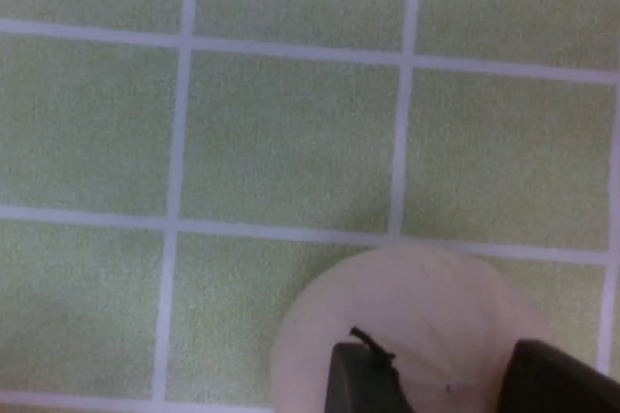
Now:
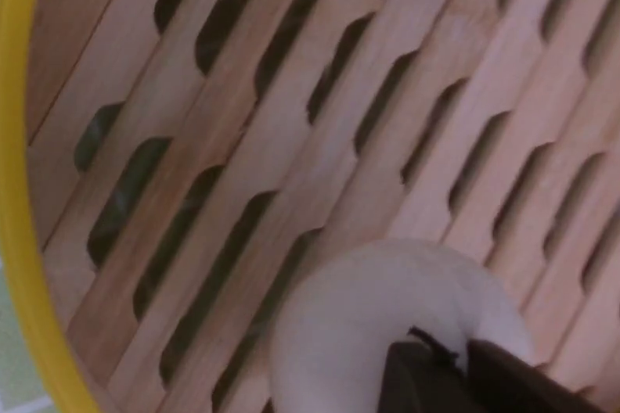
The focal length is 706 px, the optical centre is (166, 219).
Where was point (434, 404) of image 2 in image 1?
on the gripper
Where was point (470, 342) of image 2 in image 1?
on the gripper
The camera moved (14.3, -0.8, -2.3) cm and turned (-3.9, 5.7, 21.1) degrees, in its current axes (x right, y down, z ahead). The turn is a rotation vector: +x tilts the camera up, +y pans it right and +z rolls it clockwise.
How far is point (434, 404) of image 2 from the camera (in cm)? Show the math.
In image 1: it moves with the camera, so can't triangulate
Depth by eye ≈ 9.5 cm
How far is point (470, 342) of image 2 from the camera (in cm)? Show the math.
In image 1: it moves with the camera, so can't triangulate
Depth by eye ≈ 11.1 cm
